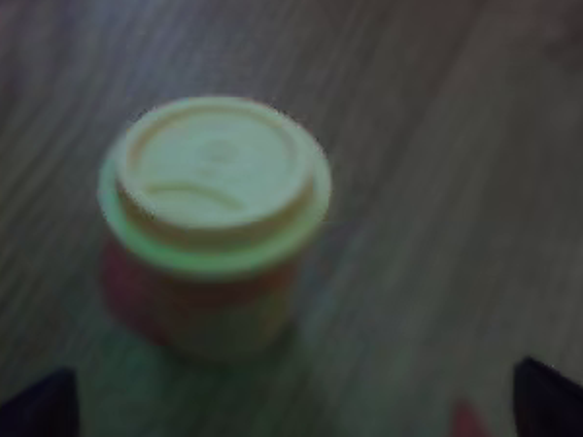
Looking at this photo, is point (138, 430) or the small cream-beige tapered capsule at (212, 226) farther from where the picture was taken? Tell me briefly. It would be point (138, 430).
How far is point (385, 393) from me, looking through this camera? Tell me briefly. Looks like 15.7 cm.
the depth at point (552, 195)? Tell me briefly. Somewhere near 19.0 cm.
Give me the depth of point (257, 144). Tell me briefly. About 13.8 cm from the camera.
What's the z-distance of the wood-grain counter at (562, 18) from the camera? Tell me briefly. The depth is 23.1 cm.
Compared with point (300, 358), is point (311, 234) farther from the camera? no
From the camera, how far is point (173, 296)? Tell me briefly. I'd say 13.9 cm.
